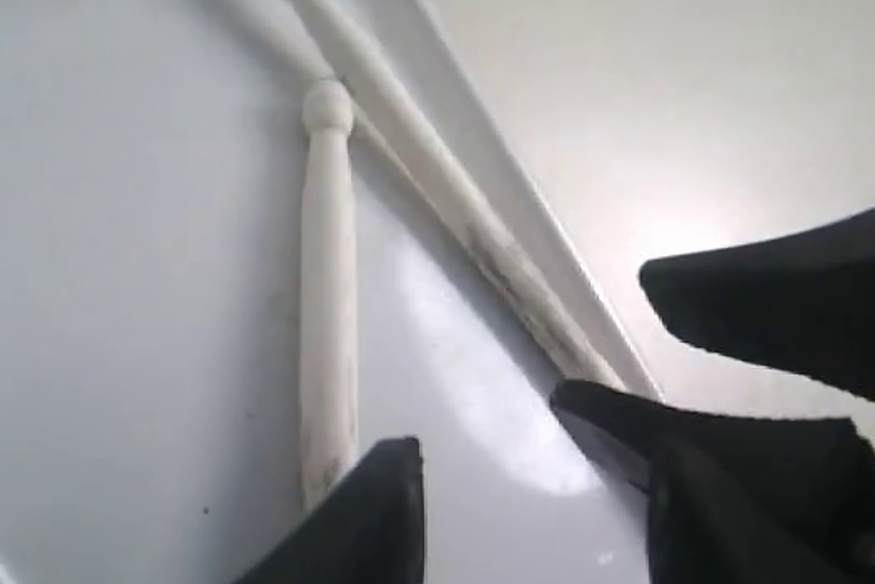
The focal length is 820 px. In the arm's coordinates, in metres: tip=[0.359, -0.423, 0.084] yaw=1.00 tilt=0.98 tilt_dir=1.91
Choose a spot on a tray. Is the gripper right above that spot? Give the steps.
Tray: pixel (152, 165)
Going straight down, the gripper lands at: (240, 528)
Gap right in the picture ~ -0.032 m
Gap up in the picture ~ 0.082 m
Picture right, in the arm's axes = (cos(yaw), sin(yaw)) = (cos(1.00), sin(1.00)) = (0.540, 0.841)
Picture up, in the arm's axes = (-sin(yaw), cos(yaw)) = (-0.841, 0.540)
Move = gap right * picture right + gap up * picture up = -0.032 * (0.540, 0.841) + 0.082 * (-0.841, 0.540) = (-0.086, 0.017) m
Goal = tip + move = (0.359, -0.423) + (-0.086, 0.017) = (0.273, -0.406) m
Length of the move = sqrt((-0.086)**2 + 0.017**2) = 0.088 m
Lined up (within 0.02 m)? 0.088 >= 0.02, so no
